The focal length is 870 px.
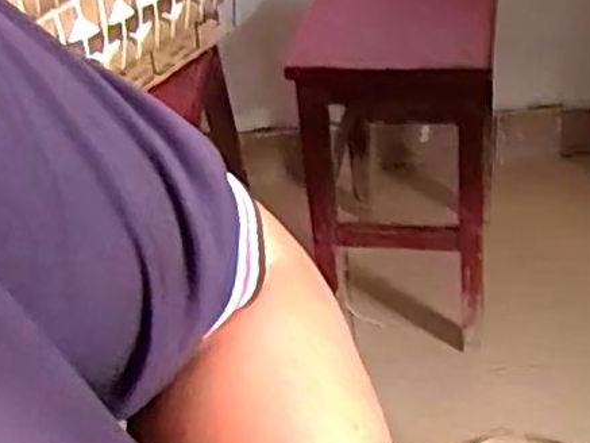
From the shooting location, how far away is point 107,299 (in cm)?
26.0

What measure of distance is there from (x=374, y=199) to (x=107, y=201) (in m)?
1.404

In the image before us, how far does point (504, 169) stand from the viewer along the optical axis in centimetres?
152.2

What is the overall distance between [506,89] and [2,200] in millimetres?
1418

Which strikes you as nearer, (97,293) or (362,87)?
(97,293)

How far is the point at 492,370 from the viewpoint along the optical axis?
1.282 metres

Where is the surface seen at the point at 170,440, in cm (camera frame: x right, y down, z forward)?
(-4.1, 7.2, 28.8)

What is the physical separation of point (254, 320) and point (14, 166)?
0.101 m

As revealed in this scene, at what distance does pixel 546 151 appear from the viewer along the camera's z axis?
1503 mm

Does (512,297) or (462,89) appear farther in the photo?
(512,297)

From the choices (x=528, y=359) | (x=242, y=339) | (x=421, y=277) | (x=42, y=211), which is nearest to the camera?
(x=42, y=211)

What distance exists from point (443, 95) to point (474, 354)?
1.553 ft

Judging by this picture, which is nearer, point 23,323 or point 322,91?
point 23,323

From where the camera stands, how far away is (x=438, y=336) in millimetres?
1320

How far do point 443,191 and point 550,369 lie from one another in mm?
460

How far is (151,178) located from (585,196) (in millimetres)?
1316

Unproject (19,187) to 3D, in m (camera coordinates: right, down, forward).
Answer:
(-0.075, -0.009, 0.240)

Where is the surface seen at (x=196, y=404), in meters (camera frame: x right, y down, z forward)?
(-0.033, 0.061, 0.290)

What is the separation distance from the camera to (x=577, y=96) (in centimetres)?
152.2

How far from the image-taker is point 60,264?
9.82 inches

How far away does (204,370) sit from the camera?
29.5 cm

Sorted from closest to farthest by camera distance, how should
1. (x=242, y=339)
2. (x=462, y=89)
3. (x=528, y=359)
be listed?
(x=242, y=339)
(x=462, y=89)
(x=528, y=359)

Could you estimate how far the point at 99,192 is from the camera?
260 mm
